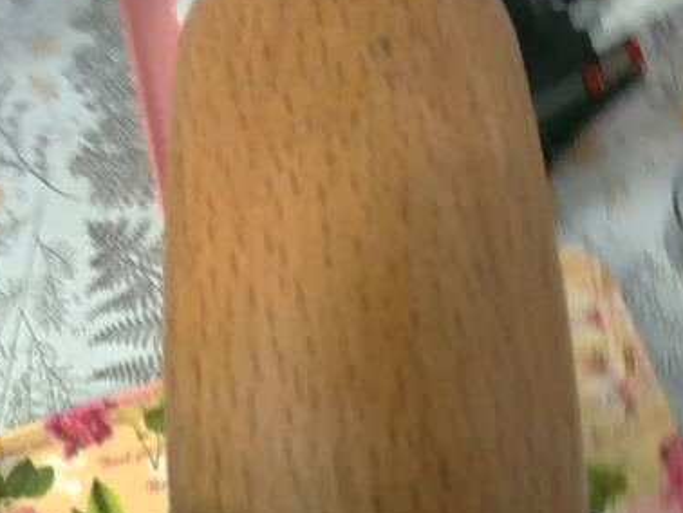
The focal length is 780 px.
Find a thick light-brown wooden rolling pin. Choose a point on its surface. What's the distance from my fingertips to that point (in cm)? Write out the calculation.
Where the fingertips would meet: pixel (397, 426), depth: about 14.9 cm
Thick light-brown wooden rolling pin: pixel (374, 425), depth: about 5.4 cm
Ahead = object depth - fingertip depth = 5.4 - 14.9 = -9.5 cm
Right of the fingertips: about -0.1 cm
Down from the fingertips: about -1.2 cm
Total distance = sqrt(ahead^2 + right^2 + down^2) = sqrt((-9.5)^2 + (-0.1)^2 + (-1.2)^2) = 9.6 cm
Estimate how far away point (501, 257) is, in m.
0.060
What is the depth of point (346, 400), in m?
0.055
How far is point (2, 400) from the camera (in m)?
0.364
